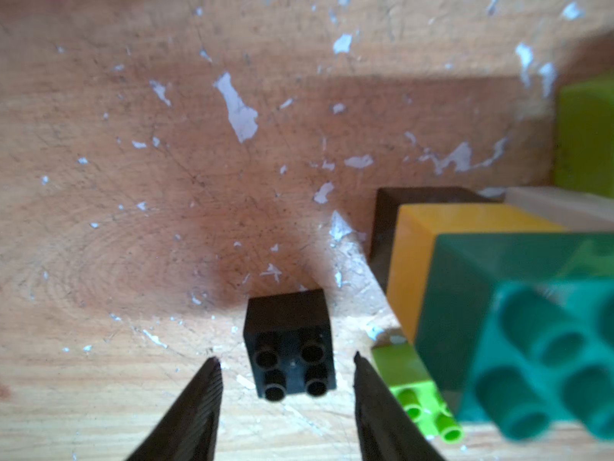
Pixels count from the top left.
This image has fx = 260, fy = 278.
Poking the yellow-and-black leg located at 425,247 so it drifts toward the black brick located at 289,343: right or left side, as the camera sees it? right
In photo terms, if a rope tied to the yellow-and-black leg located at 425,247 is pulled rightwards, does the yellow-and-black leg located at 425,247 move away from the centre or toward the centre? away from the centre
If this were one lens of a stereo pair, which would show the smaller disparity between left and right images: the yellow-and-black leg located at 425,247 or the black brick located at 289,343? the black brick
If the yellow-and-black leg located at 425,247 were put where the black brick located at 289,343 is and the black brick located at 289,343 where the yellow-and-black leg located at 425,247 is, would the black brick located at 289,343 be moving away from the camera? no
